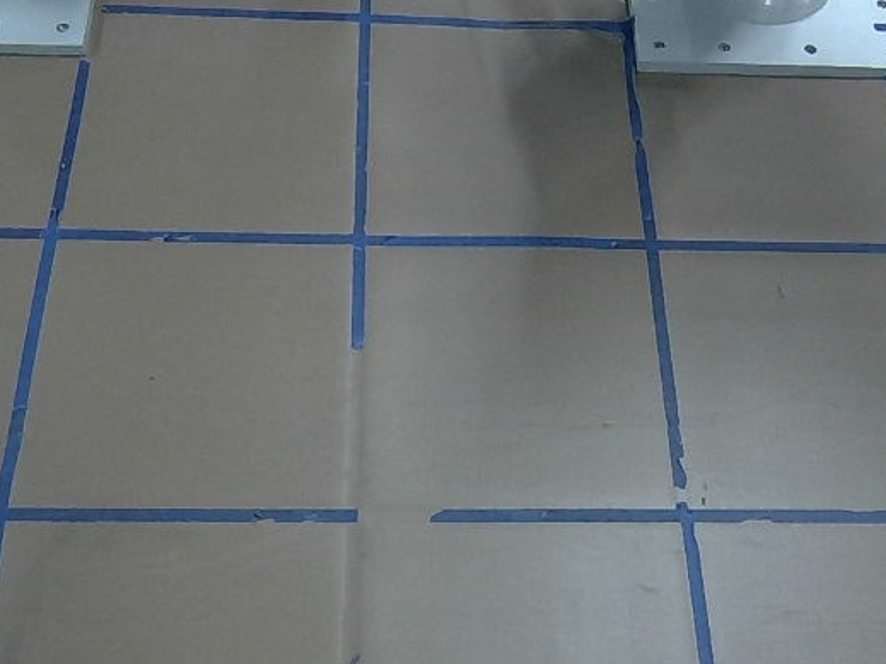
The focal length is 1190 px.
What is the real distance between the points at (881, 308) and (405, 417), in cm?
39.7
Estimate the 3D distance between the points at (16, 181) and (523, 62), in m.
0.452
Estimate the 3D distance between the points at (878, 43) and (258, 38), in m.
0.565
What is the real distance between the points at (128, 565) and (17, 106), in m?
0.436
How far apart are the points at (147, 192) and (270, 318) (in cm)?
16.0
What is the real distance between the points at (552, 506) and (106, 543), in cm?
31.7
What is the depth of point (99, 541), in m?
0.834
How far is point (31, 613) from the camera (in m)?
0.804
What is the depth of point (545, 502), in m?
0.862
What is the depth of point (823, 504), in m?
0.872
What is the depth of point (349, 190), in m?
0.993
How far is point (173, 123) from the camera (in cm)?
103.0
